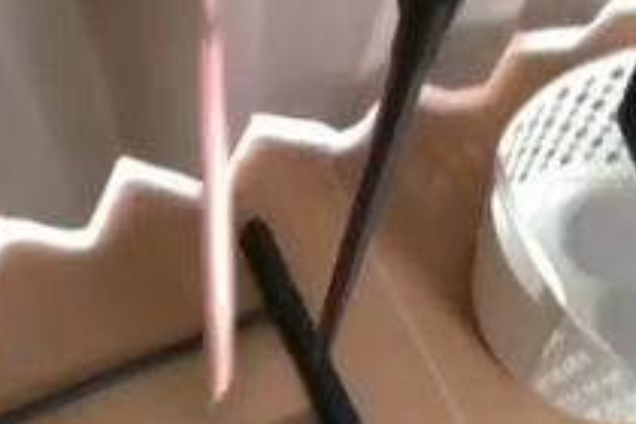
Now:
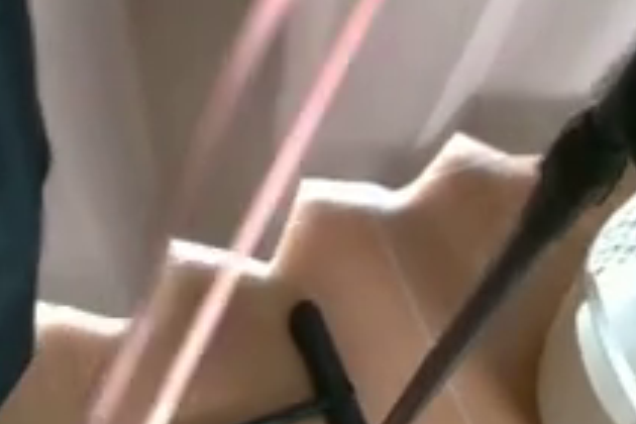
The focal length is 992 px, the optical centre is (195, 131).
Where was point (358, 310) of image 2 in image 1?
[305, 225]
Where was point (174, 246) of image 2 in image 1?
[124, 164]
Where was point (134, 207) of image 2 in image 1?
[90, 131]
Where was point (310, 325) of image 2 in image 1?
[260, 241]
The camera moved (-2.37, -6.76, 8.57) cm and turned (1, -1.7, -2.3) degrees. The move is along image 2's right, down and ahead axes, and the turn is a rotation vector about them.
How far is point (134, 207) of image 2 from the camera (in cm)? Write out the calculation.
Match in image 1: (90, 131)
Lens distortion: small
Corrected for the turn = (90, 131) rotated by (-1, 1.7, 2.3) degrees = (119, 145)
Shift in y = 145 − 207 = -62 px
Pixels from centre = 145 − 131 = 14 px
Depth = (focal length × move down − pixels from centre × move ahead) ÷ shift = (992 × (-6.76) − 14 × 8.57) ÷ (-62) = (-6705.92 − 119.98) ÷ (-62) = -6825.9 ÷ (-62) = 110.1 cm
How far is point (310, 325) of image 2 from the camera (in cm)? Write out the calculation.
Match in image 1: (260, 241)
Lens distortion: small
Corrected for the turn = (260, 241) rotated by (-1, 1.7, 2.3) degrees = (285, 262)
Shift in y = 262 − 325 = -63 px
Pixels from centre = 262 − 131 = 131 px
Depth = (focal length × move down − pixels from centre × move ahead) ÷ shift = (992 × (-6.76) − 131 × 8.57) ÷ (-63) = (-6705.92 − 1122.67) ÷ (-63) = -7828.59 ÷ (-63) = 124.3 cm
